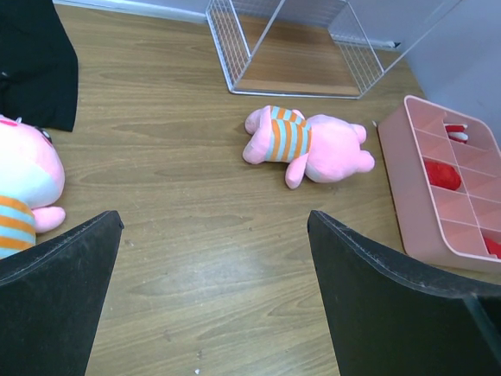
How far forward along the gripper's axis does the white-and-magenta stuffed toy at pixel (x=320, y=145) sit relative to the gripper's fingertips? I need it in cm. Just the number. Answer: 27.6
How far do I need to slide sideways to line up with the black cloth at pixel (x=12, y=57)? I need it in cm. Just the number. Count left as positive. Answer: +28.1
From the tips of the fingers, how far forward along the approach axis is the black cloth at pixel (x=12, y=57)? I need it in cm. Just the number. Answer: 32.8
